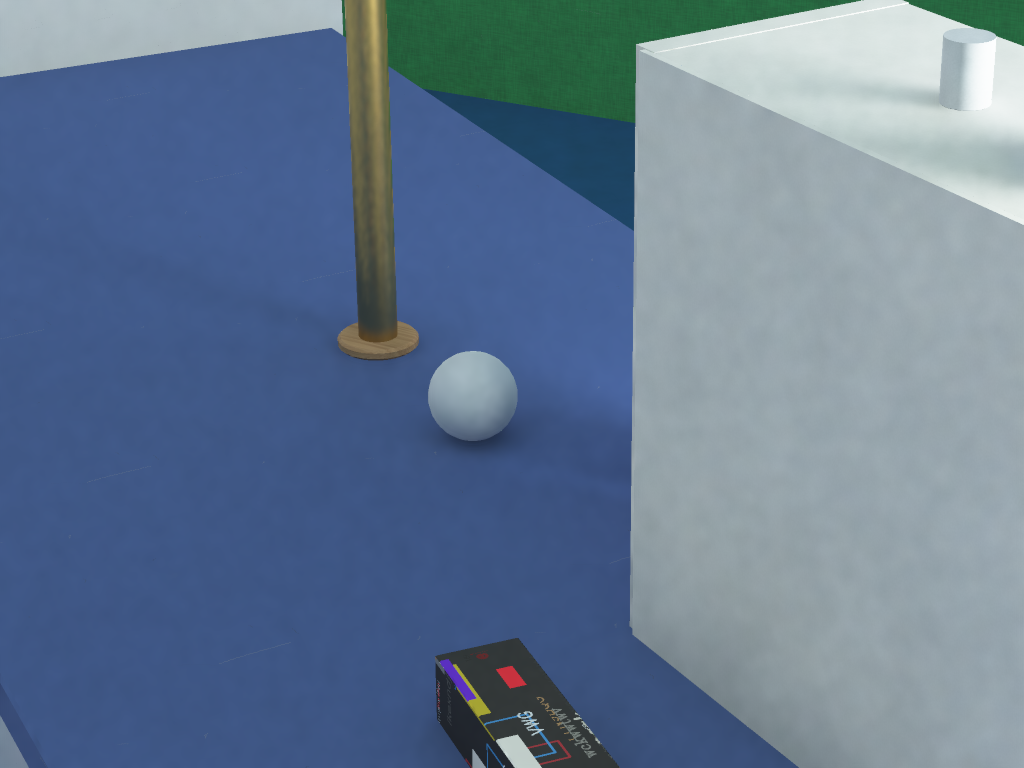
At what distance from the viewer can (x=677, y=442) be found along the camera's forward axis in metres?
1.222

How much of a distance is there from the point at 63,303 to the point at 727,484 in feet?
2.305

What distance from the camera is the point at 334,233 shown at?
1853 mm

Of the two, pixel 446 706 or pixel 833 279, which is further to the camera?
pixel 446 706

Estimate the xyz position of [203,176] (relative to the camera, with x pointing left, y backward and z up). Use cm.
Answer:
(25.3, -197.2, 17.0)

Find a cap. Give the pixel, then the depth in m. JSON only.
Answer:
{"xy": [967, 69], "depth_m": 1.073}

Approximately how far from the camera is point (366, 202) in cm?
160.3

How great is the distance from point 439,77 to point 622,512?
3.573m

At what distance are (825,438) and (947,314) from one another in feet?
0.390

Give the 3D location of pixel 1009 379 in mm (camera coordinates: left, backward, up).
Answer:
(-204, -984, 2)

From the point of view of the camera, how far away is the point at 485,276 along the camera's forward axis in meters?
1.771

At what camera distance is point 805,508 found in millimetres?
1135

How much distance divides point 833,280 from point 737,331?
87mm

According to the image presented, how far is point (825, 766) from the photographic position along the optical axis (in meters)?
1.171

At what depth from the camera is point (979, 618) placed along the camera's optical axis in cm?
103.8

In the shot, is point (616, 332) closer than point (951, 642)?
No

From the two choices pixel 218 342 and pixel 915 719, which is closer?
pixel 915 719

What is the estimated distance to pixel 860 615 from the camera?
3.660 feet
